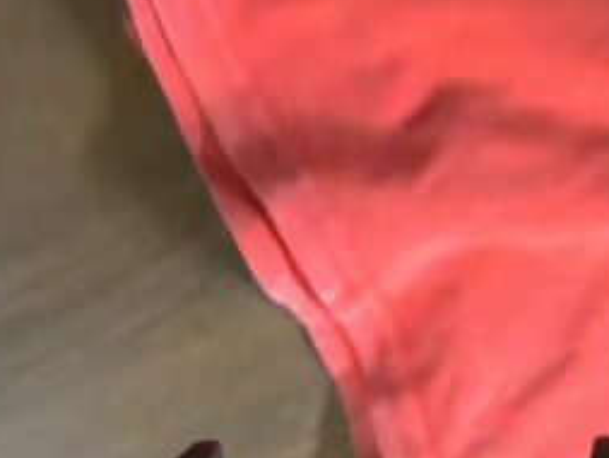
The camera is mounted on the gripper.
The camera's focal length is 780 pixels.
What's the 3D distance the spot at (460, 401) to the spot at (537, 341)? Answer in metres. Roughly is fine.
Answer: 0.03 metres
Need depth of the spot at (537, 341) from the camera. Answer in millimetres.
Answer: 241 millimetres
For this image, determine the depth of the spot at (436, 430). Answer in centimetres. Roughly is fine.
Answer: 24 centimetres
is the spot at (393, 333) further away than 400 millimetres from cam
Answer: No
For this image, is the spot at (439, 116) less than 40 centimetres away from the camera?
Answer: Yes
